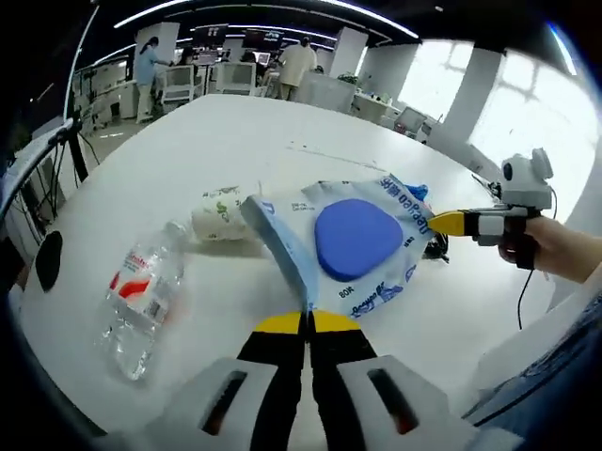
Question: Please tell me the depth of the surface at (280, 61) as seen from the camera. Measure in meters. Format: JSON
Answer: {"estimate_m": 1.988}

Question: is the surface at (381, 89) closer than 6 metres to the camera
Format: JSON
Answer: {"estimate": true}

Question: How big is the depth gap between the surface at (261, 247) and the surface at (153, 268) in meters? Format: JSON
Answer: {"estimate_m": 0.108}

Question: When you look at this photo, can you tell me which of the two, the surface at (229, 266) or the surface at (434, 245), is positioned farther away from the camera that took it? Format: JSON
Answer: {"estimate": "surface at (434, 245)"}

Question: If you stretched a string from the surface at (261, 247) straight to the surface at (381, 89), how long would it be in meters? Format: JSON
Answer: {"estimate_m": 5.634}

